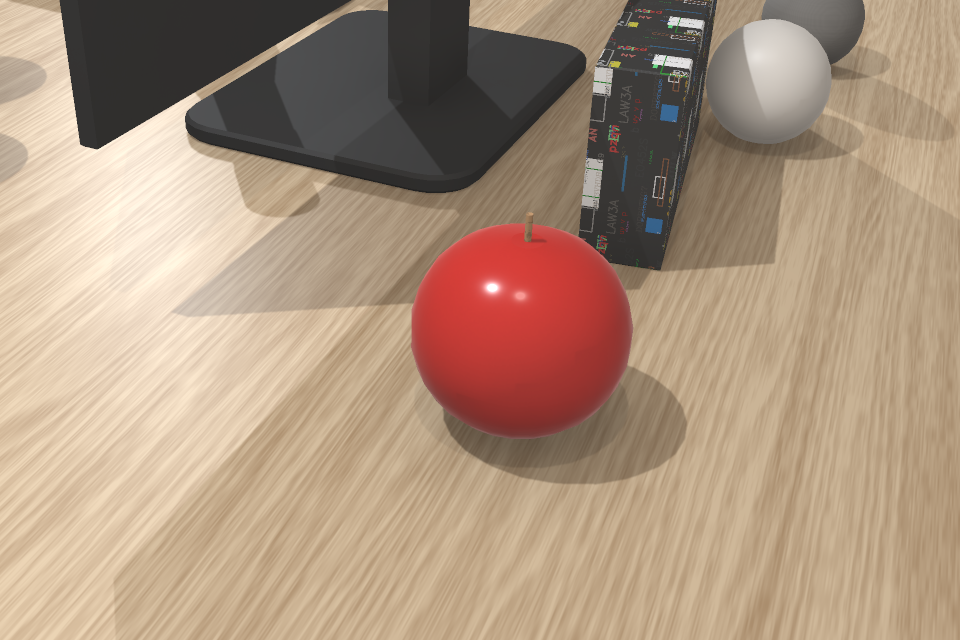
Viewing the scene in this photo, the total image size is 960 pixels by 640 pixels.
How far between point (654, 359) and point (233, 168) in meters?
0.254

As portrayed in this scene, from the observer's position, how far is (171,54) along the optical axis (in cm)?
48.5

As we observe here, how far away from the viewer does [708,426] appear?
0.454 metres

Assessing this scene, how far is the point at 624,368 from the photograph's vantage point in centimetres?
42.6

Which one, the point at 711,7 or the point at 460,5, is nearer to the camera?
the point at 711,7

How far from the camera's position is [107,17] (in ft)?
1.452

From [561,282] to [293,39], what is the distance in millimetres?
442

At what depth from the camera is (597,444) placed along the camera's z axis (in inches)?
17.39

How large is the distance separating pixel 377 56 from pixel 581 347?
38.8 centimetres

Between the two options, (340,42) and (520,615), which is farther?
(340,42)

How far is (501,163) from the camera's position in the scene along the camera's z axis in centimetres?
64.0

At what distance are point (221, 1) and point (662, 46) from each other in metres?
0.189

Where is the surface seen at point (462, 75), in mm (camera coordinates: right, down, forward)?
(-10, -143, 712)

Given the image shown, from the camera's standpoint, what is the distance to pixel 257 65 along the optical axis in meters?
0.744

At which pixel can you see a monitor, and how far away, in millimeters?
(319, 82), 698 millimeters

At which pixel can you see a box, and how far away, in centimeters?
(644, 127), 51.7 centimeters

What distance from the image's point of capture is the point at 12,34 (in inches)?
30.33

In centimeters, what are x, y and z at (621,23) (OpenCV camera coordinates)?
(6.4, -13.5, 55.4)

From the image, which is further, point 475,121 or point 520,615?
point 475,121
